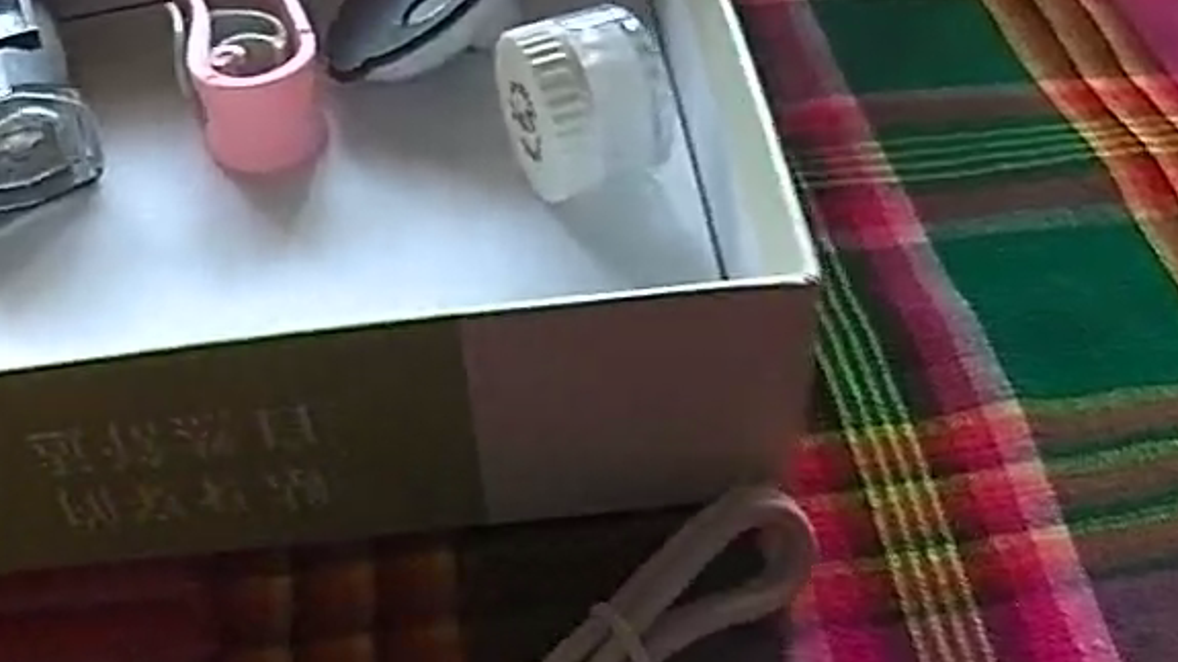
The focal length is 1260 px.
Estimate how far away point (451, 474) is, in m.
0.141
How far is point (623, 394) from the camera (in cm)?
13.6
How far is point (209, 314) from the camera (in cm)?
17.4
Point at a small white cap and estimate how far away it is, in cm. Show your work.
Position in the image: (589, 109)
Edge pixels: (564, 15), (604, 181)
Apparent span = √((604 − 564)² + (181 − 15)²) = 171 px
Actual span ≈ 2.5 cm
Depth = focal length × actual span ÷ apparent span = 1260 × 2.5 ÷ 171 = 18.4 cm
